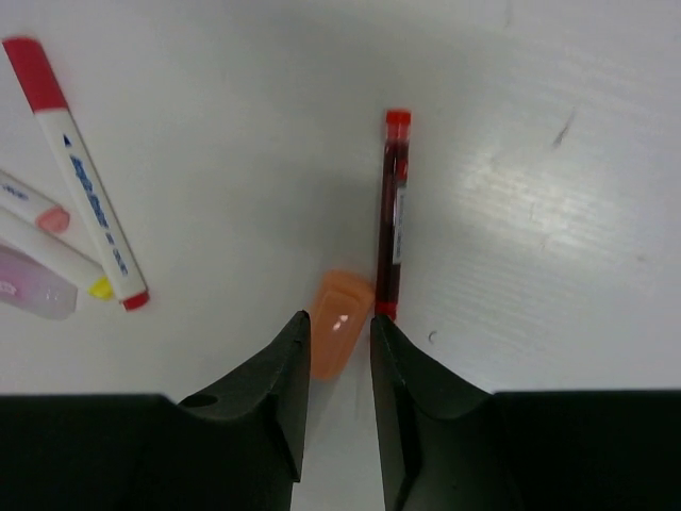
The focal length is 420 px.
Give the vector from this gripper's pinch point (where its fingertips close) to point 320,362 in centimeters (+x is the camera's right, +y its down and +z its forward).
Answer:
(-0.9, 2.1, 2.6)

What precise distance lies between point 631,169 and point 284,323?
0.494 ft

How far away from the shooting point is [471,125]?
155 millimetres

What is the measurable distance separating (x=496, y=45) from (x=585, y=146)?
0.160ft

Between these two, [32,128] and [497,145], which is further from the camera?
[32,128]

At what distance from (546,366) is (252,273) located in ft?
0.435

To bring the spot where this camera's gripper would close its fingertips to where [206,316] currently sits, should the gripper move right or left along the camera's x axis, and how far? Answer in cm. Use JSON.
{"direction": "left", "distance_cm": 6.3}

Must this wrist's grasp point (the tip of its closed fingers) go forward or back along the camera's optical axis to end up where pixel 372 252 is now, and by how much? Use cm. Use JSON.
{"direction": "forward", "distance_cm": 2.6}

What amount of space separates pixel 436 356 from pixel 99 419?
163 mm

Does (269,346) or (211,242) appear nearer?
(269,346)

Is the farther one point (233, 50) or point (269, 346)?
point (233, 50)

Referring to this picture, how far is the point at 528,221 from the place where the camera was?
6.35 inches

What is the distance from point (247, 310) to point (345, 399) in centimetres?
6.2

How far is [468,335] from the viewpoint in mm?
178

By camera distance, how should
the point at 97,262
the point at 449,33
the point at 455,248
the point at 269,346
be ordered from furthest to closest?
the point at 97,262 → the point at 455,248 → the point at 449,33 → the point at 269,346

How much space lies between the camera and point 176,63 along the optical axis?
16.7 cm

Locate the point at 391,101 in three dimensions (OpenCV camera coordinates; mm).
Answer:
(16, -60, 158)

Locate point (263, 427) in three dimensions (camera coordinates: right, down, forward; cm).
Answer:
(-1.3, 2.5, 6.3)

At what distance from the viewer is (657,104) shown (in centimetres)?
14.4

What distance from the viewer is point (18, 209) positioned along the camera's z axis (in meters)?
0.189

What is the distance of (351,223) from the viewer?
17.3cm

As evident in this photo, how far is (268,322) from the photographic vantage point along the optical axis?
0.628 feet

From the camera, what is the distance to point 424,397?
75 millimetres

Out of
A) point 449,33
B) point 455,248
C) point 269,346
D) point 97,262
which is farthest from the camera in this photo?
point 97,262

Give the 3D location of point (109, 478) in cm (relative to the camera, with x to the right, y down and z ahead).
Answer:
(-1.8, 1.6, 3.1)

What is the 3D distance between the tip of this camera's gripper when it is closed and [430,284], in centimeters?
4.6

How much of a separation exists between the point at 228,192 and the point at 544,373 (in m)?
0.155
